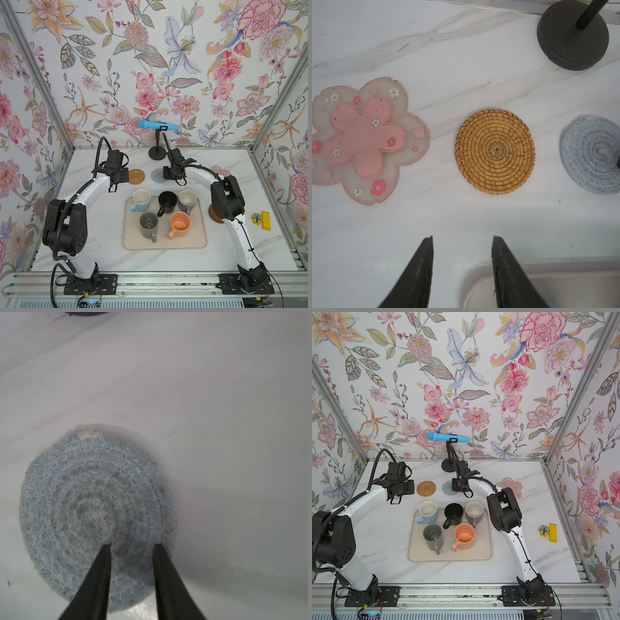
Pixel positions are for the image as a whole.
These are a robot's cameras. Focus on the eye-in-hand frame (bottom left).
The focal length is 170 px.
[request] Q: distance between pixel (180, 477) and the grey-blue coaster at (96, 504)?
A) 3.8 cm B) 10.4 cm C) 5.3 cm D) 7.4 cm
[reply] C
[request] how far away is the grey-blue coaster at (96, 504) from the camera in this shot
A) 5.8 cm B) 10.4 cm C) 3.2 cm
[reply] B
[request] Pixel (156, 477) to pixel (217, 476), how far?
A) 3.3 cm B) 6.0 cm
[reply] A
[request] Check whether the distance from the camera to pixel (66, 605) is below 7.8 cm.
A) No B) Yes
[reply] A
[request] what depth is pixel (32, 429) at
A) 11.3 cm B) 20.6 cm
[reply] A
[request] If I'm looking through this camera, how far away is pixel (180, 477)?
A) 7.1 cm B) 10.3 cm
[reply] B
